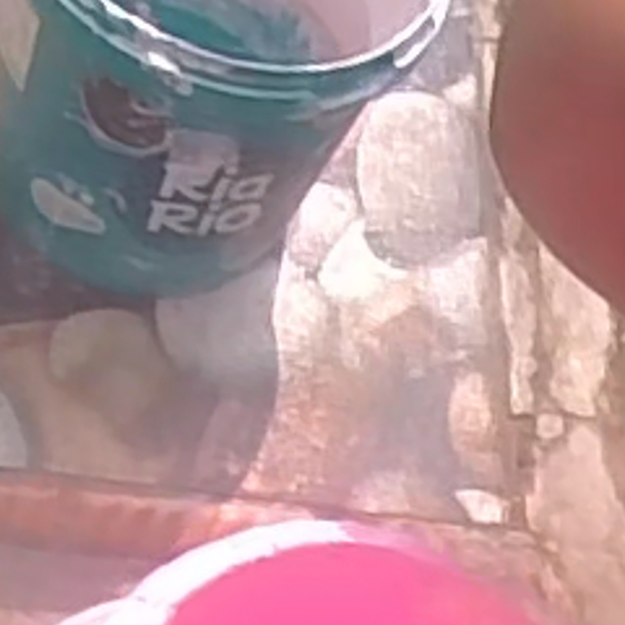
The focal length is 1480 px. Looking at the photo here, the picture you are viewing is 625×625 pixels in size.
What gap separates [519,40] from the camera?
35.4cm

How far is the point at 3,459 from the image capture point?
1.844 ft

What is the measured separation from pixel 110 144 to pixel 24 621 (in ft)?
0.587

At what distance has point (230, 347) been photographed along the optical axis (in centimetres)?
61.6

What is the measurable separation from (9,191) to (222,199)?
0.093m

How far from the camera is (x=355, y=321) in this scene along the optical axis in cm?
64.8

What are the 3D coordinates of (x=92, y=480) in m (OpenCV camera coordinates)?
(-0.084, 0.063, 0.570)

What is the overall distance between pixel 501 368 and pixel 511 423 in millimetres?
28

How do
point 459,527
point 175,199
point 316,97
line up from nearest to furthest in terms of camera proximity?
point 316,97 < point 175,199 < point 459,527

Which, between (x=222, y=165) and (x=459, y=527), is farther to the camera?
(x=459, y=527)

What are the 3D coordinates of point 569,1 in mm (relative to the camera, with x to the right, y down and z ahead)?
(61, -74, 347)

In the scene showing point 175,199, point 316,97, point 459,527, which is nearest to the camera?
point 316,97

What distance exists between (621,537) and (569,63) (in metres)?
0.322

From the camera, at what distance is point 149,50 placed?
477mm

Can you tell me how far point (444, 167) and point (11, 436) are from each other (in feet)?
0.842

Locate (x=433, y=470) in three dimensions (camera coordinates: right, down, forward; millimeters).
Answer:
(50, 65, 622)

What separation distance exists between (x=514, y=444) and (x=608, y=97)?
12.15 inches

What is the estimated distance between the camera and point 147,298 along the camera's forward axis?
61.3 cm

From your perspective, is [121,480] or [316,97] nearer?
[316,97]

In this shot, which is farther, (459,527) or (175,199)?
(459,527)

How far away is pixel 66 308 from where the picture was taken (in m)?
0.605

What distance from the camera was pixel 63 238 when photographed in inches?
23.16

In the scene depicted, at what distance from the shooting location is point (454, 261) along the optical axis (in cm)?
68.1
